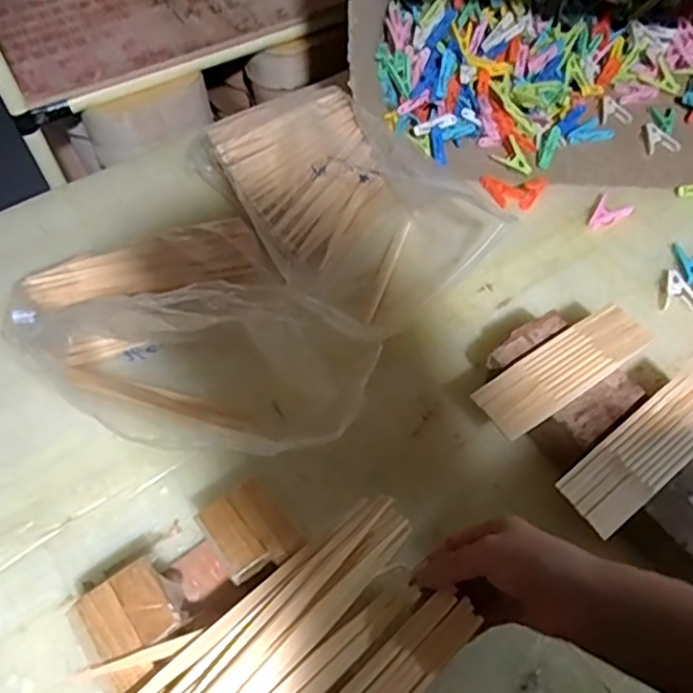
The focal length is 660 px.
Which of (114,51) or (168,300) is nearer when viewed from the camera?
(168,300)

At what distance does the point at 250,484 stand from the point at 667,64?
0.841 m

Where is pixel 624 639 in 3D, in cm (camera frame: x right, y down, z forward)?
(16.8, 17.8, 39.8)

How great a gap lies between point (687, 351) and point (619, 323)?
4.28 inches

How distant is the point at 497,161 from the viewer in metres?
0.851

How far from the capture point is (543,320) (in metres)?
0.623

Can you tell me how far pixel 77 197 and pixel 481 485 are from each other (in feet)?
2.030

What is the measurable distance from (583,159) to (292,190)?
39.3cm

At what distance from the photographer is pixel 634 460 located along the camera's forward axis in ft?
1.692

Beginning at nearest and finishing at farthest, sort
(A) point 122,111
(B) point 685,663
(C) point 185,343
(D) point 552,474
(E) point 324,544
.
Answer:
(B) point 685,663 < (E) point 324,544 < (D) point 552,474 < (C) point 185,343 < (A) point 122,111

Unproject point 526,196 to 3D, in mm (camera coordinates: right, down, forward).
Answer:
(221, -183, 805)

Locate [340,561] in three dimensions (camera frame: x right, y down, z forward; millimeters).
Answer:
(-5, 156, 478)

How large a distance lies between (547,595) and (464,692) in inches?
4.89

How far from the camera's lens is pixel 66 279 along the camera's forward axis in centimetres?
71.1

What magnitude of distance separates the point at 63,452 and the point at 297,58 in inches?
29.88

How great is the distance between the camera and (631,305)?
27.77 inches

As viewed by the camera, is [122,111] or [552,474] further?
[122,111]

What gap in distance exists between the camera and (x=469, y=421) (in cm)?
62.8

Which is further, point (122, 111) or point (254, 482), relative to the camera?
point (122, 111)

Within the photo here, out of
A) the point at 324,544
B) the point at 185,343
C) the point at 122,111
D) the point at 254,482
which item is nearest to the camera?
the point at 324,544

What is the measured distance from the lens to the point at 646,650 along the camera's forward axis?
1.288ft

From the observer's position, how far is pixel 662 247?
0.754 metres

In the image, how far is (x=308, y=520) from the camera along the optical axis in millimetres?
574
